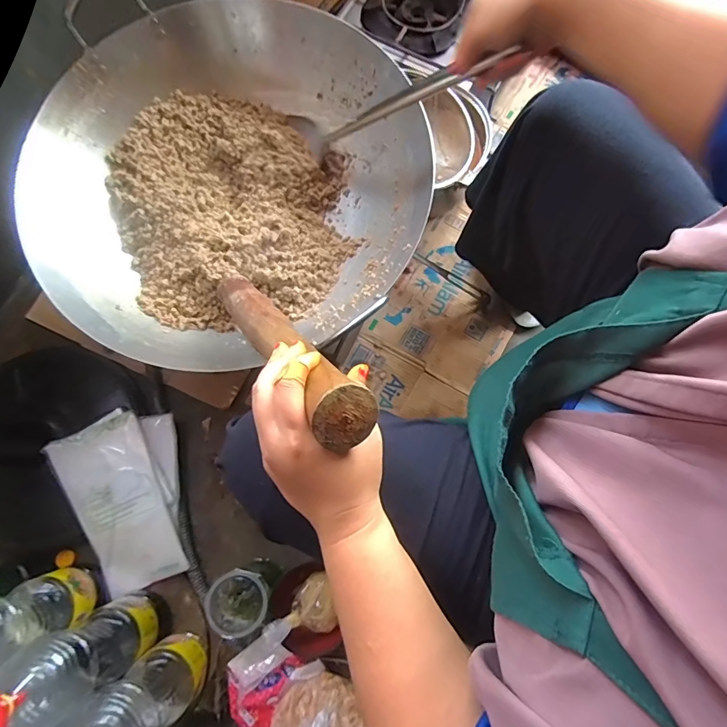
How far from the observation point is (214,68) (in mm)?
740

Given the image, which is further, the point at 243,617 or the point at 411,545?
the point at 243,617

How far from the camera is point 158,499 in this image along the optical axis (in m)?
0.798

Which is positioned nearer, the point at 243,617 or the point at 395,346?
the point at 243,617

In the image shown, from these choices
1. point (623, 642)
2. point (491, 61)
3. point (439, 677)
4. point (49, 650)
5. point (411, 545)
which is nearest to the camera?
point (623, 642)

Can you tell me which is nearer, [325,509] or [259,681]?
[325,509]

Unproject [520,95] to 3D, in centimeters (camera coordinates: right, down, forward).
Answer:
(37.7, -63.6, 99.2)

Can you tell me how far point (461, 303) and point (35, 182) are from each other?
0.724 metres

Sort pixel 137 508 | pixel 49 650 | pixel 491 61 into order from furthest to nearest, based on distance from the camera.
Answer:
pixel 137 508, pixel 49 650, pixel 491 61

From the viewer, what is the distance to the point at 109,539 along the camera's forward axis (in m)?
0.800

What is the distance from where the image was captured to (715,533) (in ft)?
0.529

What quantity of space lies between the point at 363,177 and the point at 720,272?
2.085 ft

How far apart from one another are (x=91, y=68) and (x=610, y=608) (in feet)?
3.009

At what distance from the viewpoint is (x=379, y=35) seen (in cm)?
89.8

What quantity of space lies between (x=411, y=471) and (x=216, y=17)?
0.767 meters

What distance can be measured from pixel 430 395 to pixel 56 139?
0.734 m

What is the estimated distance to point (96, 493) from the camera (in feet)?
2.623

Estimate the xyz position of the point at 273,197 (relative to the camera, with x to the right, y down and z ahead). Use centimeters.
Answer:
(-14.8, -28.3, 74.2)

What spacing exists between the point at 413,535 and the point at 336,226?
0.574m

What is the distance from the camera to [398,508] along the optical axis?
34.1cm

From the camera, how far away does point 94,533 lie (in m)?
0.803

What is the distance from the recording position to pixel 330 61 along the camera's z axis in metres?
0.709

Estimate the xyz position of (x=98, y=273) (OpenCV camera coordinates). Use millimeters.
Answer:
(-395, -136, 676)
